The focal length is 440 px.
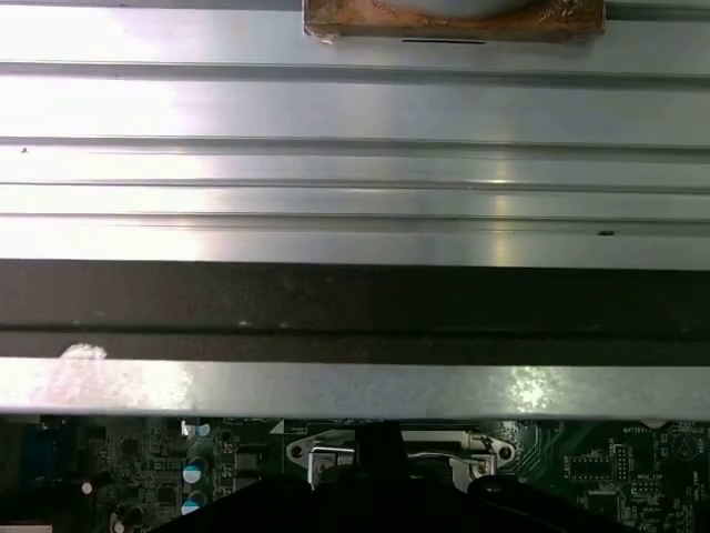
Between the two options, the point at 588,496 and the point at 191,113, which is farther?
the point at 191,113

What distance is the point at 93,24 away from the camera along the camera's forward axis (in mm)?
230

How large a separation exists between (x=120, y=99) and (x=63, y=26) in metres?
0.049

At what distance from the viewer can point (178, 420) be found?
19.6cm

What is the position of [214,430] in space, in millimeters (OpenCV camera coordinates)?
(-62, 71, 196)

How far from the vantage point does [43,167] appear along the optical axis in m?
0.230

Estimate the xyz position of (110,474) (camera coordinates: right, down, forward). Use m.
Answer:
(-0.108, 0.091, 0.194)

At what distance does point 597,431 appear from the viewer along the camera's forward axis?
201mm

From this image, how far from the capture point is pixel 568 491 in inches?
7.82

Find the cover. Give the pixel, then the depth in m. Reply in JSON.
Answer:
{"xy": [444, 438], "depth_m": 0.196}

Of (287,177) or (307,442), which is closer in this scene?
(307,442)

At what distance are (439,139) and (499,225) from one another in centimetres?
5.6

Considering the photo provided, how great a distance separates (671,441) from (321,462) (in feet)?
0.531

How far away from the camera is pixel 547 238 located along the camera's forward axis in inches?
9.31

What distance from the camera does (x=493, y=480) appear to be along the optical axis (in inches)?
4.24

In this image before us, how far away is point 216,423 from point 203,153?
13.6 centimetres

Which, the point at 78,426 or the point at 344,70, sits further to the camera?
the point at 344,70

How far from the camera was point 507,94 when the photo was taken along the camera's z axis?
0.234m
